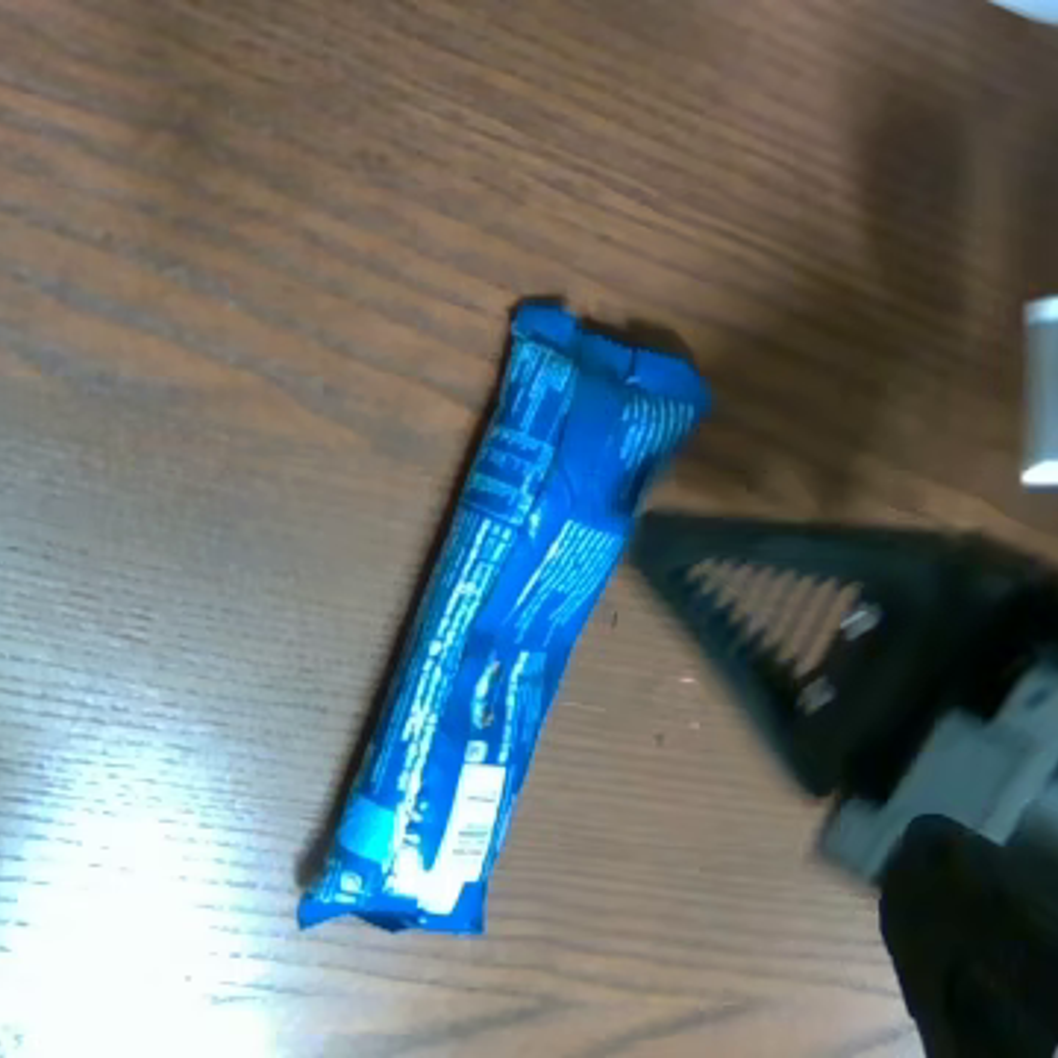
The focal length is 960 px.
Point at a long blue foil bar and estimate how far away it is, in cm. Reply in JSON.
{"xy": [603, 401], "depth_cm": 27.4}
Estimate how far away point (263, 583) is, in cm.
28.0
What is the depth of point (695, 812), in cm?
34.1
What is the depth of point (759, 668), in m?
0.234
